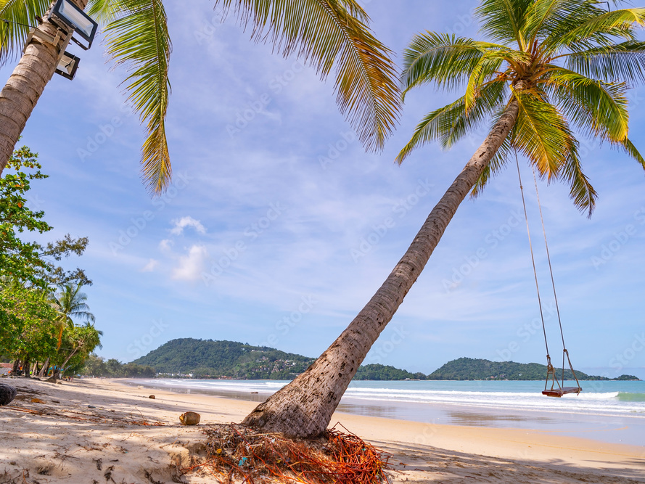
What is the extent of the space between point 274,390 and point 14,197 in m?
38.3

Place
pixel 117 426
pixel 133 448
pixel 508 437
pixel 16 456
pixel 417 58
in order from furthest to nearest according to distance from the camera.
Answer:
pixel 508 437 → pixel 417 58 → pixel 117 426 → pixel 133 448 → pixel 16 456

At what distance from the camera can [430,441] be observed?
871 cm

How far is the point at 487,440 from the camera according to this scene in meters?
9.74

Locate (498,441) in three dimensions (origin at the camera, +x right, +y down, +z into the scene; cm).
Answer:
(425, 484, 959)

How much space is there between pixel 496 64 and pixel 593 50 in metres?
1.73

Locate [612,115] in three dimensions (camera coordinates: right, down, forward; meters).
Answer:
(5.42, -2.36, 7.47)

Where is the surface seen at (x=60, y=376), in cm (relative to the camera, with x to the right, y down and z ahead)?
(-2531, 1303, 3673)

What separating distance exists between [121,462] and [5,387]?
408 centimetres

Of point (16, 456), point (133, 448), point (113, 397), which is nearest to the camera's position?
point (16, 456)

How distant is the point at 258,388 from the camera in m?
44.8

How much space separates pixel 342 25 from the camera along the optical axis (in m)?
4.29

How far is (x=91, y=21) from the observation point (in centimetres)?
336

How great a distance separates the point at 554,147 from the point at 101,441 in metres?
8.79

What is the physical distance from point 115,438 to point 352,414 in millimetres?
14206

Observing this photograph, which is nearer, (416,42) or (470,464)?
(470,464)

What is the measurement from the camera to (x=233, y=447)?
323cm

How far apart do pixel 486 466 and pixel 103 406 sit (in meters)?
7.93

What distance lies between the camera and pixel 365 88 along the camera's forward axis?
472 centimetres

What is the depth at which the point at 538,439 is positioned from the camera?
1033 cm

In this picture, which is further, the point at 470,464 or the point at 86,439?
the point at 470,464

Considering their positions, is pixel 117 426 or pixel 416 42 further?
pixel 416 42

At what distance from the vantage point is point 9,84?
3092mm
